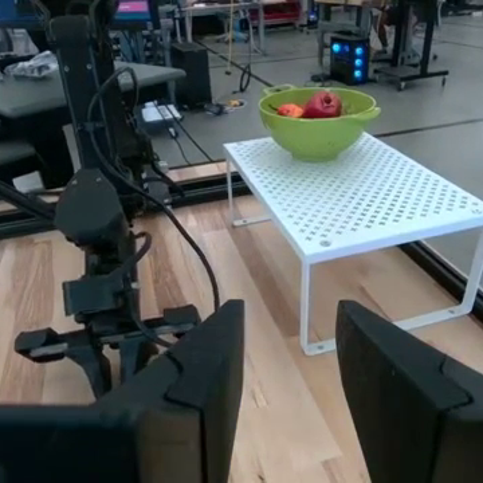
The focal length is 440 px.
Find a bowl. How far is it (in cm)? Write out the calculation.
Position in the image: (313, 138)
Edges: (262, 121), (365, 127)
Apparent size = √((365 − 262)² + (127 − 121)²) = 103 px
Actual size ≈ 12.8 cm
Distance = focal length × actual size ÷ apparent size = 440 × 12.8 ÷ 103 = 54.7 cm
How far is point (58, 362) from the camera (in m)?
0.482
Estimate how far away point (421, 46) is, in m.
5.128
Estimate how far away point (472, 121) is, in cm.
392.6
